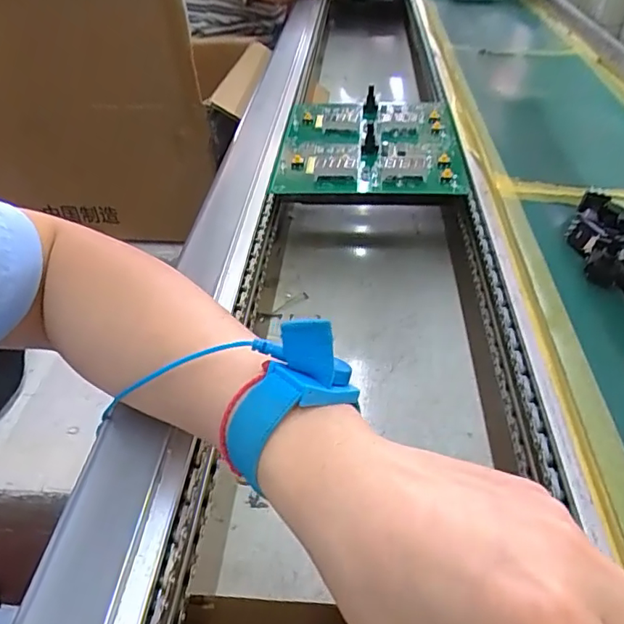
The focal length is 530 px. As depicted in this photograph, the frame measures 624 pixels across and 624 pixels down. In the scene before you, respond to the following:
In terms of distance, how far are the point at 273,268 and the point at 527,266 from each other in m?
0.269

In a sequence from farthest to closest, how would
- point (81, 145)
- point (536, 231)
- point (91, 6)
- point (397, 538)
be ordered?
point (81, 145) > point (91, 6) > point (536, 231) > point (397, 538)

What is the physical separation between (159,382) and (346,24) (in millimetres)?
1472

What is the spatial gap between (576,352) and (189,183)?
57.1 cm

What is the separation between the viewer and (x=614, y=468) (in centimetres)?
22.9

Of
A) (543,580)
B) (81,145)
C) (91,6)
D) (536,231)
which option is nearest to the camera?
(543,580)

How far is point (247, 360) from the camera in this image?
0.208 meters

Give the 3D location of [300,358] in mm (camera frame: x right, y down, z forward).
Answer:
(-4, 17, 198)

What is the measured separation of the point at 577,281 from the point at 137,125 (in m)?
0.569

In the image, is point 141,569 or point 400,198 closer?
point 141,569

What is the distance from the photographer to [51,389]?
0.603 metres

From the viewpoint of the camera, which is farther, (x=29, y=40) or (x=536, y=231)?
(x=29, y=40)

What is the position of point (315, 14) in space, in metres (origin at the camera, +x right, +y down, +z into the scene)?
(0.007, -0.540, 0.961)

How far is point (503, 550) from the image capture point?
13.9cm

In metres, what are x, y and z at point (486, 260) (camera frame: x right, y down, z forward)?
(0.124, -0.037, 0.377)

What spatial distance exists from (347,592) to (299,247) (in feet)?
1.509

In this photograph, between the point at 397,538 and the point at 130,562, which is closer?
the point at 397,538

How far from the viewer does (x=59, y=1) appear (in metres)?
0.596

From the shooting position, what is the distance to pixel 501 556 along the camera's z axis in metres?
0.138

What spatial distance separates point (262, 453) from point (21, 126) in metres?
0.680

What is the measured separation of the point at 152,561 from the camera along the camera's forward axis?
214 mm

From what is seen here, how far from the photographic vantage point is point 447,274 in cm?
51.9

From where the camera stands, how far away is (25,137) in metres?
0.693
